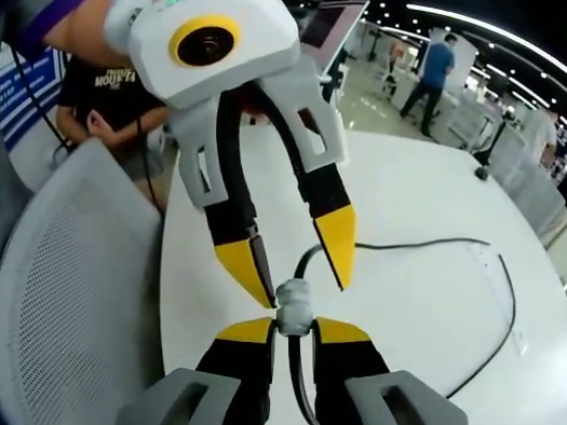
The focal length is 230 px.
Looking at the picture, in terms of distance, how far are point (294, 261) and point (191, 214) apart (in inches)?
6.72

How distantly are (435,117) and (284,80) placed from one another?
372.0 cm

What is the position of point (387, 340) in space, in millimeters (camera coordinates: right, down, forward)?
(133, 165, 240)

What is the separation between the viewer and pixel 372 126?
269.0 cm

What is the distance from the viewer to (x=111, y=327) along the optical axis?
0.17m

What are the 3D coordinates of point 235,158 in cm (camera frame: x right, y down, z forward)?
(-2.7, -3.1, 12.6)

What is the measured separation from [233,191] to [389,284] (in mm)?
280

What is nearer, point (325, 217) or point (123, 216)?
point (325, 217)

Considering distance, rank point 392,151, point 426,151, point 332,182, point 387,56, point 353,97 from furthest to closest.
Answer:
1. point 387,56
2. point 353,97
3. point 426,151
4. point 392,151
5. point 332,182

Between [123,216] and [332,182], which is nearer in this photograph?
[332,182]

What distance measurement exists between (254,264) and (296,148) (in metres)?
0.07

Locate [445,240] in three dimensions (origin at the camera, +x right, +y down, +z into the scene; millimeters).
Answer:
(330, 57, 380)

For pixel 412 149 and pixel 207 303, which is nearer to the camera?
pixel 207 303

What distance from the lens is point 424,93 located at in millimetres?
2649

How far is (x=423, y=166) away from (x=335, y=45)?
16.56 inches

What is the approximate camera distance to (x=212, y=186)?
0.12 meters

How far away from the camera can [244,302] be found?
256 millimetres

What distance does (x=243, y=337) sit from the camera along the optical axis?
8.1 centimetres

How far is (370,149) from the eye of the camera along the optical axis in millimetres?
574

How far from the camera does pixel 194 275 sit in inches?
10.51

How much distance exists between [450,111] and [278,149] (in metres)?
3.35

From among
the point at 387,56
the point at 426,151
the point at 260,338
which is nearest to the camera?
the point at 260,338

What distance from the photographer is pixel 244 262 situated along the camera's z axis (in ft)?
0.41
